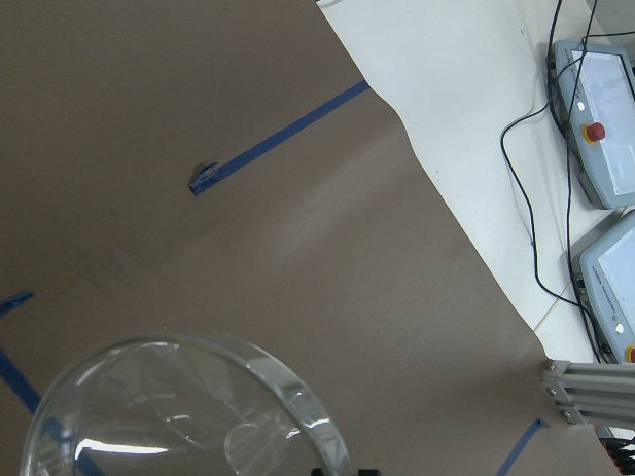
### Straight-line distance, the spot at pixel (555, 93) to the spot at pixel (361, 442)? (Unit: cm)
That's roughly 67.1 centimetres.

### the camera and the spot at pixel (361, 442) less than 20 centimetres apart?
No

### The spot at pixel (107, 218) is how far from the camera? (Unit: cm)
Close to 35.2 centimetres.

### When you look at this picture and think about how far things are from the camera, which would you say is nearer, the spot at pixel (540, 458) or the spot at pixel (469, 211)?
It looks like the spot at pixel (540, 458) is nearer.

